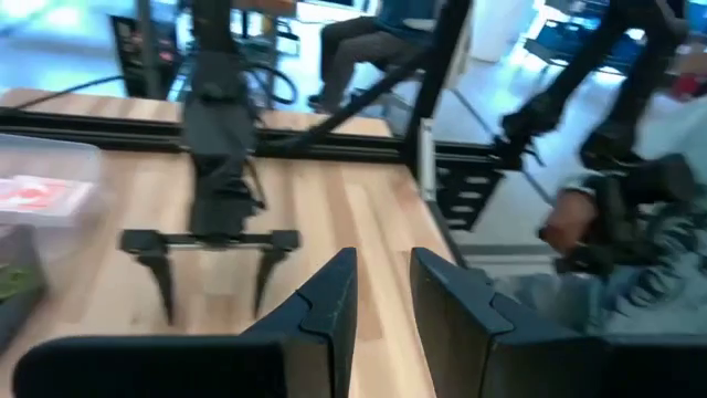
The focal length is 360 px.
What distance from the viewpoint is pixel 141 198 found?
52.2cm

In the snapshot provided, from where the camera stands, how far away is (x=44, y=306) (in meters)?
0.378

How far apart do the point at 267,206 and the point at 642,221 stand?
51.8cm

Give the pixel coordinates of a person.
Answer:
[570, 220]

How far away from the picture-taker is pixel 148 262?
1.154 ft

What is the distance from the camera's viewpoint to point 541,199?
2.273 metres

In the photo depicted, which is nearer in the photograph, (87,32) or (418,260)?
(418,260)

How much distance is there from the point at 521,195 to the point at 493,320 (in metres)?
2.430

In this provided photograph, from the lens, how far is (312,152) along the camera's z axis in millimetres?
673

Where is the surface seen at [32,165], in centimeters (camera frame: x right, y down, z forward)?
(-46.6, -5.3, 51.0)

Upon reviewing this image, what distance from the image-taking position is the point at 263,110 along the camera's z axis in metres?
0.784

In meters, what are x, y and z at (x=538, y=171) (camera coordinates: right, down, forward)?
(1.302, -0.216, 2.539)

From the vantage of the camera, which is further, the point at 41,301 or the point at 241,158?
the point at 41,301

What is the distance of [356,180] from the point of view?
2.155 feet

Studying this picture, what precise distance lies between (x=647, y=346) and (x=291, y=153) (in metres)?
0.655

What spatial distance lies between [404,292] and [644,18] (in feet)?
1.731

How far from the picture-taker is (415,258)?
0.100 meters
